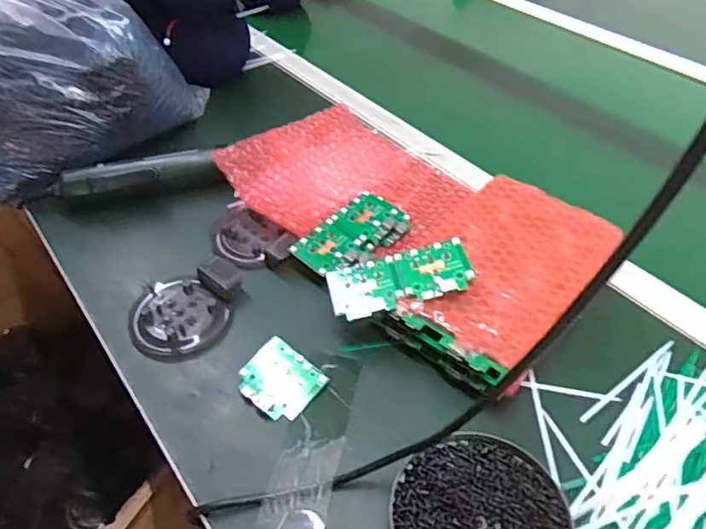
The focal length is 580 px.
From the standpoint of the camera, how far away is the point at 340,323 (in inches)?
19.77

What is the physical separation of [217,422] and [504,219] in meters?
0.306

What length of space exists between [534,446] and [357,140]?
38.8 centimetres

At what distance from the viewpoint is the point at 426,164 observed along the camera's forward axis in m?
0.656

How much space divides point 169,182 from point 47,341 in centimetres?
60.3

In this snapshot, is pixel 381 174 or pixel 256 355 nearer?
pixel 256 355

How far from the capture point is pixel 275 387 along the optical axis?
18.04 inches

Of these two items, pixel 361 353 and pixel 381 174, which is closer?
pixel 361 353

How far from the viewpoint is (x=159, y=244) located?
0.613 metres

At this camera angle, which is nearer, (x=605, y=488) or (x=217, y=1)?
(x=605, y=488)

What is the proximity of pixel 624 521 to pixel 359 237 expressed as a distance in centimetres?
31.2

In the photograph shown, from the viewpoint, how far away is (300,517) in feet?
1.291

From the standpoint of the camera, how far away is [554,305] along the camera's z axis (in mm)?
465

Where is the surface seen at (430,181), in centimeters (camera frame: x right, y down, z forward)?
(8.5, -9.2, 63.7)

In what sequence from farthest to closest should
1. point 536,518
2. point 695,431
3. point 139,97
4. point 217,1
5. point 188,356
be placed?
point 217,1, point 139,97, point 188,356, point 695,431, point 536,518

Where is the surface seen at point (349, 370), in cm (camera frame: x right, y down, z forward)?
(-0.3, 8.8, 48.0)

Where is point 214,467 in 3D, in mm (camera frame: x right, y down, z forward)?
(-100, 146, 419)

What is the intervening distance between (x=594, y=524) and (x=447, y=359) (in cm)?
14.7

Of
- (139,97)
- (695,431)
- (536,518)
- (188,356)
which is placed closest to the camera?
(536,518)

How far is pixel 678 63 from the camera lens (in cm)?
82.1

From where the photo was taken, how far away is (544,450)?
42.5cm

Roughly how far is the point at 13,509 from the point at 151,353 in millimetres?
660

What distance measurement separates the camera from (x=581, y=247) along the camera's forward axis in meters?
0.509
